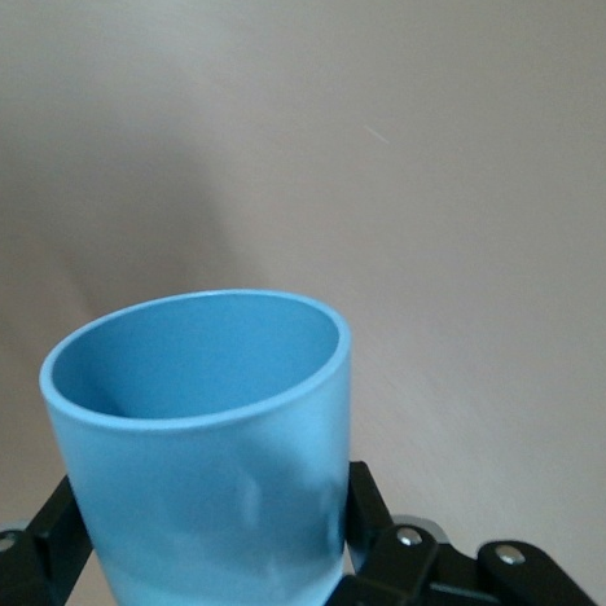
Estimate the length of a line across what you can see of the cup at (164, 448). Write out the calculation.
True size: about 6.6 cm
Endpoints: (60, 448), (347, 448)
Apparent size = 347 - 60 = 287 px
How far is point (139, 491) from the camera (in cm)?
9.9
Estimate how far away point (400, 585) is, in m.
0.090
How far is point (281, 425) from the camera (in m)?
0.098
